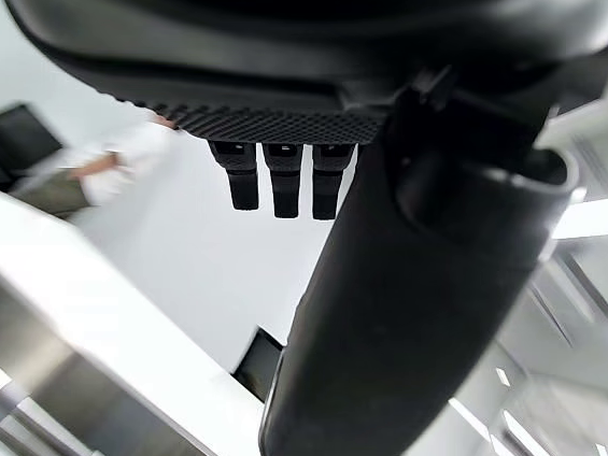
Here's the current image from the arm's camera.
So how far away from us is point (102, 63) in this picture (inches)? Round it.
2 inches
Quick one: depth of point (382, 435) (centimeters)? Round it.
7 centimeters
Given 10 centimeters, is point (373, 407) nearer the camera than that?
yes
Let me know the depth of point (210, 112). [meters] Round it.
0.07 meters
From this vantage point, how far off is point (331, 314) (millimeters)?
63 millimeters
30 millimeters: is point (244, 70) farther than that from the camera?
yes
